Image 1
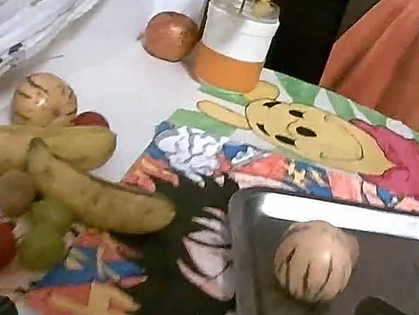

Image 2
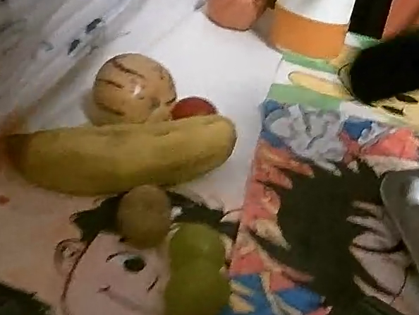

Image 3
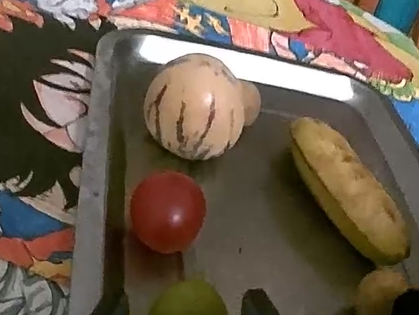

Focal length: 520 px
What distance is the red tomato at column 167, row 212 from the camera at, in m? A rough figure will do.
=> Approximately 0.20 meters
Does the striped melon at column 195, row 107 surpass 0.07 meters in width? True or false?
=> False
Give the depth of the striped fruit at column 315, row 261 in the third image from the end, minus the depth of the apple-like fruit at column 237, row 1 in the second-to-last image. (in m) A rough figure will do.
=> -0.22 meters
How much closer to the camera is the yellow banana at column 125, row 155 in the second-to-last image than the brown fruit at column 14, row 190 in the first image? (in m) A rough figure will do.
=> 0.05 meters
